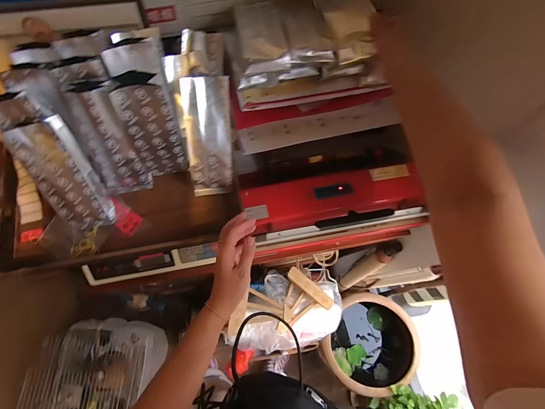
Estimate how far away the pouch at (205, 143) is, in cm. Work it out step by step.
Opposite edges: (203, 76), (211, 195)
Real size ≈ 21.9 cm
Apparent size = √((211 - 203)² + (195 - 76)²) = 119 px
Focal length ≈ 270 px
Distance from the camera = focal length × real size / apparent size = 270 × 21.9 / 119 = 49.7 cm
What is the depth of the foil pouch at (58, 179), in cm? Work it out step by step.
Opposite edges: (27, 124), (99, 225)
Real size ≈ 21.6 cm
Apparent size = √((99 - 27)² + (225 - 124)²) = 124 px
Distance from the camera = focal length × real size / apparent size = 270 × 21.6 / 124 = 47.0 cm
